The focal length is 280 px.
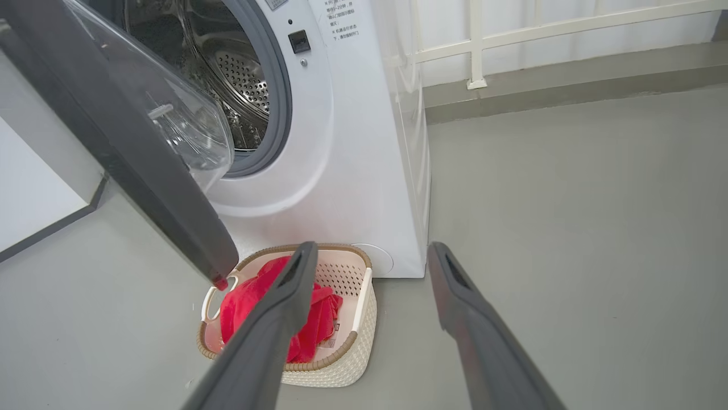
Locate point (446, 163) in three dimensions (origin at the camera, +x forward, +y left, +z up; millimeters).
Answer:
(956, -288, 210)

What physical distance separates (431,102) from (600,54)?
2.372ft

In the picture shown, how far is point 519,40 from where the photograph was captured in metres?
1.081

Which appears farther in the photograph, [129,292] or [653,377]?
[129,292]

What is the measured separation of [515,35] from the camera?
107.3 centimetres

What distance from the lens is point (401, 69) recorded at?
0.419 m

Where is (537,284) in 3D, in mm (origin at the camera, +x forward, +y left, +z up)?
(537, -343, -117)

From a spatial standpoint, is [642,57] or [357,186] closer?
[357,186]

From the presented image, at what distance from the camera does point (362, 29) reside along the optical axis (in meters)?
0.308

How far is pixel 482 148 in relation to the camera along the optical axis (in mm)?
968

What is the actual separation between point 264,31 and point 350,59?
0.385 feet

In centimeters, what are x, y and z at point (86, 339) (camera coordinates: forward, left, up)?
(78.2, 80.6, -33.7)

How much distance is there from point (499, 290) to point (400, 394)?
27.6cm

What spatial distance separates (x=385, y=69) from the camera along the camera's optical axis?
33.8 cm

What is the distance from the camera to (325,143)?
1.396 feet

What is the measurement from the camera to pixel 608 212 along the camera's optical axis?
61.8cm

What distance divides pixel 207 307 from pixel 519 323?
0.571 metres

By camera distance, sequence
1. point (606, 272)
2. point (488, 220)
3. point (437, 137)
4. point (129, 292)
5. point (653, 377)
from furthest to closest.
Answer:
point (437, 137)
point (129, 292)
point (488, 220)
point (606, 272)
point (653, 377)

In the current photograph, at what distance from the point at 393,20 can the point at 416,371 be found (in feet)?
1.813

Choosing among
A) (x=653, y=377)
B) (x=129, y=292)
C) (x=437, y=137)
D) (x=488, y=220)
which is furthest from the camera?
(x=437, y=137)

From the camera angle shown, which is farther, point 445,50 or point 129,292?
point 445,50

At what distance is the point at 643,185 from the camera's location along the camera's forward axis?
647 millimetres
